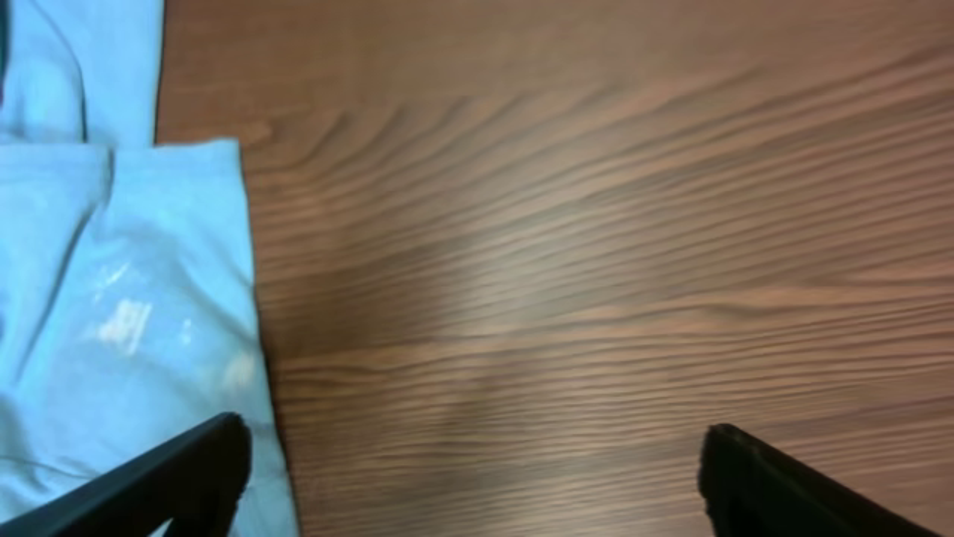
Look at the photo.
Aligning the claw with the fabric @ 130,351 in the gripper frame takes 15.9 centimetres to the left and 5.8 centimetres down.
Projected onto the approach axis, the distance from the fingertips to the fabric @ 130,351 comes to 11.0 centimetres.
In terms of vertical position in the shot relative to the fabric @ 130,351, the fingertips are further down.
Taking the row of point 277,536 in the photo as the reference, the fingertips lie above it.
